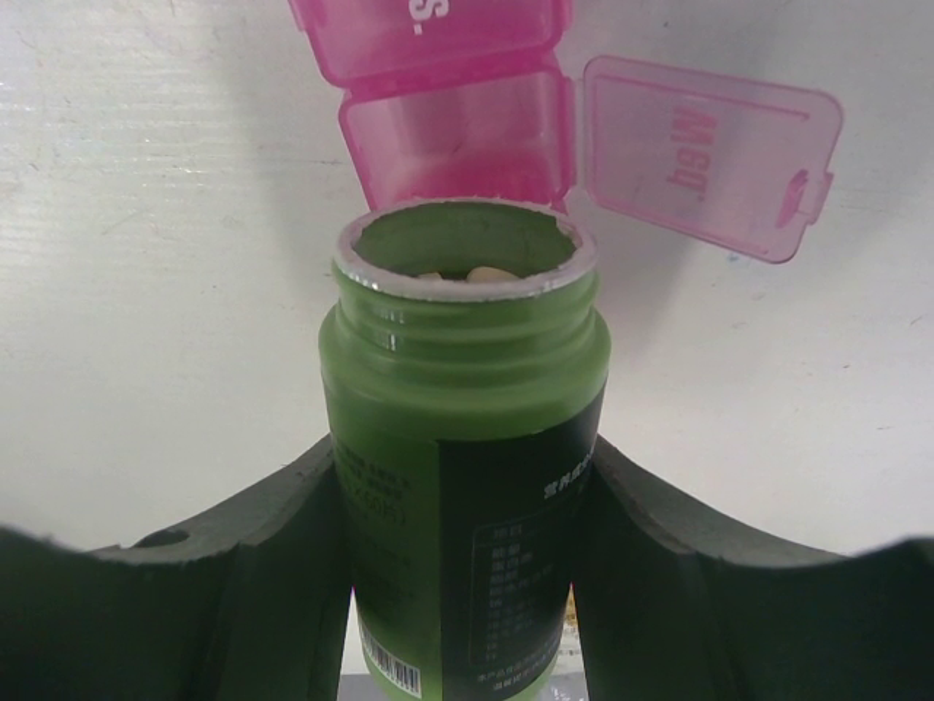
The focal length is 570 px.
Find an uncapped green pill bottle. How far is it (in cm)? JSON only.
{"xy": [464, 440], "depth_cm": 8.3}
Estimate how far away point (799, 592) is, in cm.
4.3
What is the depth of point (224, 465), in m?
0.224
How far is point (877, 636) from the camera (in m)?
0.036
